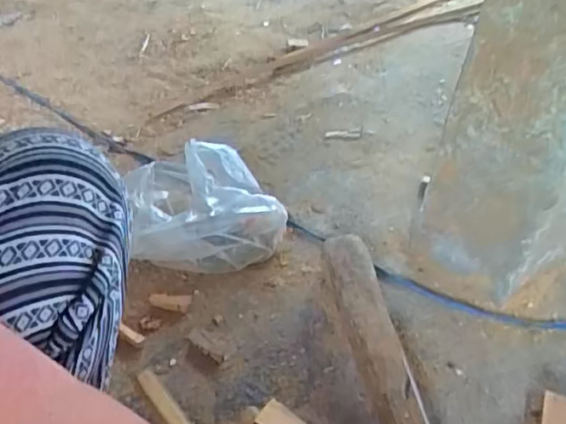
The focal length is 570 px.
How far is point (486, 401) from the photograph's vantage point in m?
0.619

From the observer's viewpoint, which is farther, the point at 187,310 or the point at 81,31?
the point at 81,31

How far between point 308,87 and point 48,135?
0.791 m

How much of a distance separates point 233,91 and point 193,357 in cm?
59.3

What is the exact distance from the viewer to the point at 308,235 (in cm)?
78.0

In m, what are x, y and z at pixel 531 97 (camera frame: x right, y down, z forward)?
(0.239, -0.111, 0.562)

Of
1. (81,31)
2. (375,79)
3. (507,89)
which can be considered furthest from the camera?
(81,31)

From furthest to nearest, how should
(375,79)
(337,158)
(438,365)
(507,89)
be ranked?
(375,79) > (337,158) > (438,365) > (507,89)

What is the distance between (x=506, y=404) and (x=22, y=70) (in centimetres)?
108.2

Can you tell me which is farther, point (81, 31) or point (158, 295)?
point (81, 31)

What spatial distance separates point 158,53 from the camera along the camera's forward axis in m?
1.197

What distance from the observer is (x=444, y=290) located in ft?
2.355

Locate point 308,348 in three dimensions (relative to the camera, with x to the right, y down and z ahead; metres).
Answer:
(0.029, 0.156, 0.648)

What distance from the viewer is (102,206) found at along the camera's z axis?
13.39 inches

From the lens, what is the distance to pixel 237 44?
1.254 metres

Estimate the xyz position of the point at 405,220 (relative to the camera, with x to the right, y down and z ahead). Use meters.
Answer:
(0.171, 0.013, 0.807)

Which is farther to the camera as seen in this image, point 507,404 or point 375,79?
point 375,79

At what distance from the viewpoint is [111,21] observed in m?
1.314

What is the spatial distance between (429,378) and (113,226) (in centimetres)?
42.6

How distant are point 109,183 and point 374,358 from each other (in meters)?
0.357

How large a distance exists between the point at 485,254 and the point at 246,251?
0.288 meters

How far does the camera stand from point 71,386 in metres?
0.257

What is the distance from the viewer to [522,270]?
0.678m
